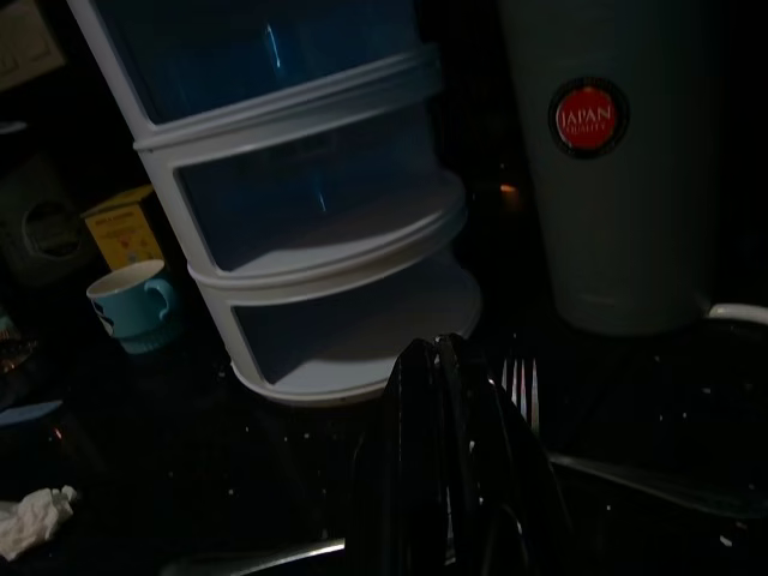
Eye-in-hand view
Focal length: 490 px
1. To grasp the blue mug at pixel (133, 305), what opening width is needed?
84 mm.
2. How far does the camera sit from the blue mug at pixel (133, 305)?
489 mm.
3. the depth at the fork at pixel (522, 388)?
305 mm.
